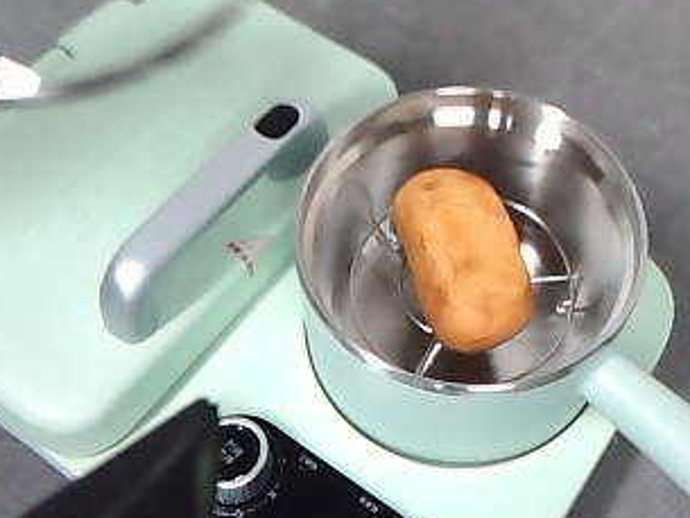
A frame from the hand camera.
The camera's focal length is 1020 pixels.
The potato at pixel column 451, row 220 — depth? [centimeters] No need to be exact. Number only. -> 45
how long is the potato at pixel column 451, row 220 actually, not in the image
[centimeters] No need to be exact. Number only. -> 9
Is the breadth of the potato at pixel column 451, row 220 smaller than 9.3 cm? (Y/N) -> Y
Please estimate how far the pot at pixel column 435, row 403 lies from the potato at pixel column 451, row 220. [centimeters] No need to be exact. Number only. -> 8
